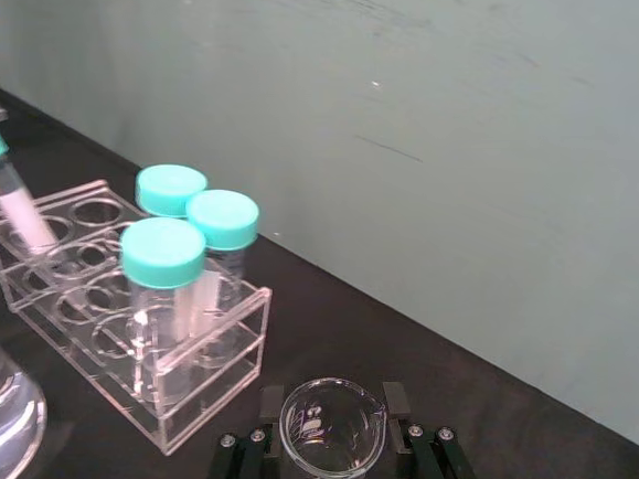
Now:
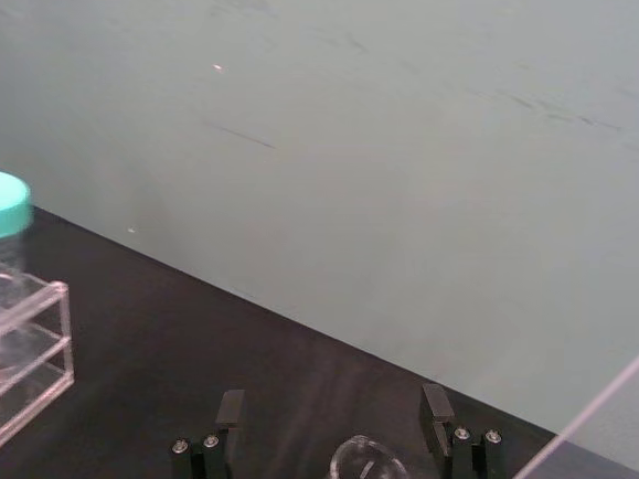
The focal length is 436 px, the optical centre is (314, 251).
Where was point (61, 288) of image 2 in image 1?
[267, 293]
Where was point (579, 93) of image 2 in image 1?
out of view
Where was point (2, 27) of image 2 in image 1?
[192, 53]
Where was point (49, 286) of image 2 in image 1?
[258, 291]
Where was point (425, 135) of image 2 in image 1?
[597, 155]
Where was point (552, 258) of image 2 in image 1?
out of view
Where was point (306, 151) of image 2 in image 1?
[457, 168]
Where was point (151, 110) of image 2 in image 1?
[308, 125]
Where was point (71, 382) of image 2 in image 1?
[257, 375]
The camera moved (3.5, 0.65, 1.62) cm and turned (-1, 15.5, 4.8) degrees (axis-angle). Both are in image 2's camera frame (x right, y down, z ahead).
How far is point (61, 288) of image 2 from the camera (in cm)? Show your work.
Same point in image 1: (267, 293)
Lens distortion: small
Without the rotation = (267, 293) rotated by (1, -15.5, -4.8) degrees = (145, 297)
Shift in x = 145 - 61 = 84 px
Pixels from centre = 145 - 314 = -169 px
Depth = (focal length × move right - pixels from centre × move ahead) / shift = (436 × 3.5 - (-169) × 1.62) / 84 = (1526 - (-273.78)) / 84 = 1799.78 / 84 = 21.4 cm
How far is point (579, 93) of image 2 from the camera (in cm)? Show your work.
Same point in image 1: out of view, so can't triangulate
Estimated depth ≈ 51.2 cm
